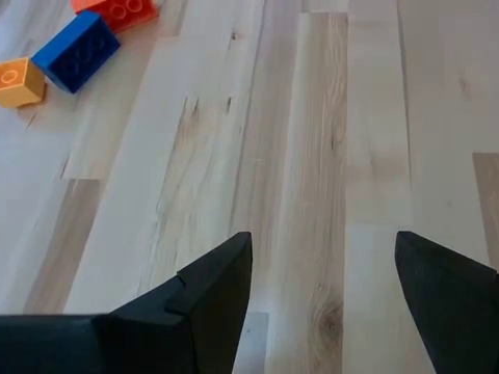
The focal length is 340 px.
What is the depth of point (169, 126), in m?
0.27
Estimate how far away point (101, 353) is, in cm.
3.6
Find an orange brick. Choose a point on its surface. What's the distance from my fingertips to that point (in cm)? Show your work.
Where the fingertips would meet: pixel (323, 249), depth ≈ 11.0 cm
Orange brick: pixel (15, 84), depth ≈ 27.0 cm
Ahead = object depth − fingertip depth = 27.0 − 11.0 = 16.0 cm
Right of the fingertips ≈ -23.5 cm
Down from the fingertips ≈ -10.5 cm
Distance = √(ahead² + right² + down²) = √(16.0² + (-23.5)² + (-10.5)²) = 30.3 cm
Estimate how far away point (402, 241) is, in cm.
10.1
